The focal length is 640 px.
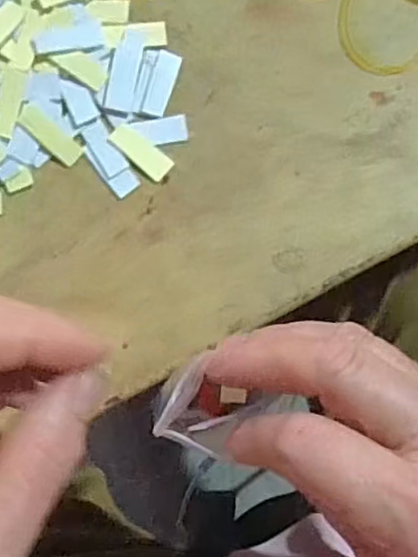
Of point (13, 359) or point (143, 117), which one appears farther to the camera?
point (143, 117)

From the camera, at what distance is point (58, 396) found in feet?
0.58

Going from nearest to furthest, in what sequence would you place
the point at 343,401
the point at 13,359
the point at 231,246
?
the point at 13,359 < the point at 343,401 < the point at 231,246

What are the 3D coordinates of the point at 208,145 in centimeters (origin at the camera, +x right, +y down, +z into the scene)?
(0.0, -5.7, 28.0)

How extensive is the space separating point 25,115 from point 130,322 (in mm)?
97

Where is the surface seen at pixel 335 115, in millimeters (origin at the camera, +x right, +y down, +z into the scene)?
(55, -70, 276)

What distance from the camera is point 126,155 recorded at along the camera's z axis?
0.28 m

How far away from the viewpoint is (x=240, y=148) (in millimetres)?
279

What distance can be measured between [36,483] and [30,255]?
0.13m

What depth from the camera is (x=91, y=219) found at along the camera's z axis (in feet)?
0.92

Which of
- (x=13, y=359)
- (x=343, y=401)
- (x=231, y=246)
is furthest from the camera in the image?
(x=231, y=246)

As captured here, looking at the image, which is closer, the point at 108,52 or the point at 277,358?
the point at 277,358

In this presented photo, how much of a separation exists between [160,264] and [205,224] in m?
0.03

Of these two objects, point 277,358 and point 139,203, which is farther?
point 139,203

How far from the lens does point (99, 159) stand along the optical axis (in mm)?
279

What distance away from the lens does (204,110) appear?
28.1 centimetres

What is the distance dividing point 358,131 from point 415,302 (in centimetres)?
14.4

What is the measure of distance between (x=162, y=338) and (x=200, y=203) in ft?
0.20

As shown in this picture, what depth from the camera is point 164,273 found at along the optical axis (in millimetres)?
274

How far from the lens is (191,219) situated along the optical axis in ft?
0.91

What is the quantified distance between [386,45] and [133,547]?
38.5 centimetres

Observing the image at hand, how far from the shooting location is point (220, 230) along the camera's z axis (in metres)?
0.28

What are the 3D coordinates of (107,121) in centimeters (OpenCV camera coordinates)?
(-4.3, -6.7, 28.0)
